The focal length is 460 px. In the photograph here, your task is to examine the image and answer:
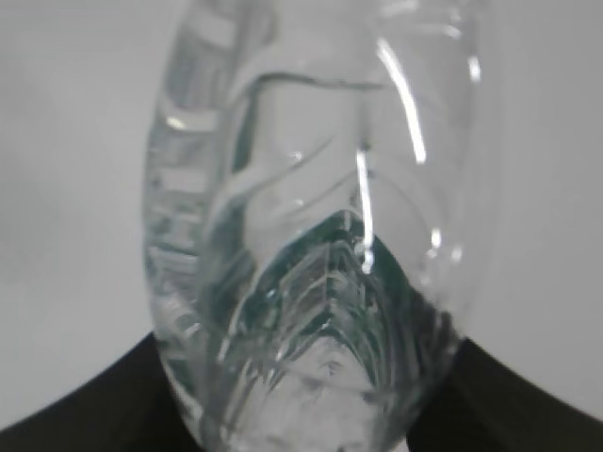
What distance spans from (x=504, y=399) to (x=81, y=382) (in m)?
0.441

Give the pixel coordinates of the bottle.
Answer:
[317,236]

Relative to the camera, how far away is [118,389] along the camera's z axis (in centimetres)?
7.4

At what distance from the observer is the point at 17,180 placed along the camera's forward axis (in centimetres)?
29.6

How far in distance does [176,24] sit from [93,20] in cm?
8.4

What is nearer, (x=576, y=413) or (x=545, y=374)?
(x=576, y=413)

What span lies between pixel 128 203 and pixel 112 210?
1.8 cm

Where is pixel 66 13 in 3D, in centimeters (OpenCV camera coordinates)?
(-14.6, -12.0, 28.7)

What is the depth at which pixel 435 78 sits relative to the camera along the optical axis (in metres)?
0.349

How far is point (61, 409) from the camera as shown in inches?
2.68

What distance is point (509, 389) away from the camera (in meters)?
0.074

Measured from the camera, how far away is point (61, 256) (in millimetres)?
351

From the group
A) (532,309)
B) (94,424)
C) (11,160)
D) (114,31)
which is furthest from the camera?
(532,309)

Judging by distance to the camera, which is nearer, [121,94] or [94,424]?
[94,424]

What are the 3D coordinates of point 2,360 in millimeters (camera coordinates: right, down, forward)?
(-216, 109, 333)

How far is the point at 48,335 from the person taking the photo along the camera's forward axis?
0.368 meters

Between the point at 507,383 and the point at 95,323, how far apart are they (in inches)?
16.14

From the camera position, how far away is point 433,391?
3.45 inches
